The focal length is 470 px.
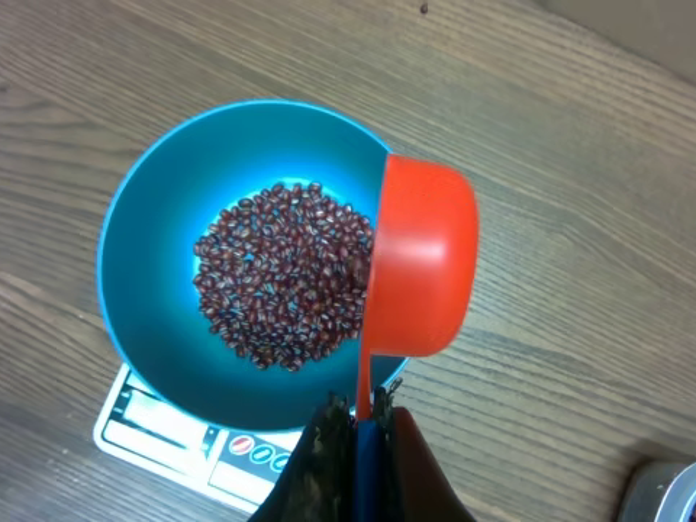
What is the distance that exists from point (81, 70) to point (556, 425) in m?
0.427

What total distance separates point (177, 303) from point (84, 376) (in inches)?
4.01

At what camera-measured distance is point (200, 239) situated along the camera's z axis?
0.959ft

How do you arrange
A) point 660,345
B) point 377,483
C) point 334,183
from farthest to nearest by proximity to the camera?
1. point 660,345
2. point 334,183
3. point 377,483

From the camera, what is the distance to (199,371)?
0.852 ft

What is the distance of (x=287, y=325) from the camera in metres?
0.287

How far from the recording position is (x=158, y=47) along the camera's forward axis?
1.167ft

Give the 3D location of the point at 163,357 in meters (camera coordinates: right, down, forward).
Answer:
(-0.094, 0.050, 0.247)

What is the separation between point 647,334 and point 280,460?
278 millimetres

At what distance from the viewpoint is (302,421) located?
0.757ft

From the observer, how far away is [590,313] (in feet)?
1.106

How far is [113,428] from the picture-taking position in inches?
11.92

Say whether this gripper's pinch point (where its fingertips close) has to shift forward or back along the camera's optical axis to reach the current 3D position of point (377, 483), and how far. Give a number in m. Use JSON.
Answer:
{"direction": "back", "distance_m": 0.019}

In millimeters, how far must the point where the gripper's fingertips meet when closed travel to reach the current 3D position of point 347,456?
25

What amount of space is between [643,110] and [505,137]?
0.119 metres

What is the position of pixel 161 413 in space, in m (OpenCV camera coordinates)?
(-0.116, 0.096, 0.303)

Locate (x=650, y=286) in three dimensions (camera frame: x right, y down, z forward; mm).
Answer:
(230, 19, 341)

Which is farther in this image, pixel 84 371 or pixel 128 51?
pixel 128 51

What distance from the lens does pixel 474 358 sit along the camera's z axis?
0.330 m

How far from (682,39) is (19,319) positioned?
0.548 metres

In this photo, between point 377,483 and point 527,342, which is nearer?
point 377,483

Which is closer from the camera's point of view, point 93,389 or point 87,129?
point 93,389

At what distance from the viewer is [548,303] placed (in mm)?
337

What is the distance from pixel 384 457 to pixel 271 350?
21.6 centimetres

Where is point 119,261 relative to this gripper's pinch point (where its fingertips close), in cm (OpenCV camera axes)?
(-12.0, -3.4, 14.8)

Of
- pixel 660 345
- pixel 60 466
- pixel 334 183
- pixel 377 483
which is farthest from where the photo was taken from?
pixel 660 345

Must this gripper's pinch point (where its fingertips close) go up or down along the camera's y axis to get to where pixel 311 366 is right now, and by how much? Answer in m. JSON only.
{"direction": "down", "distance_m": 0.029}
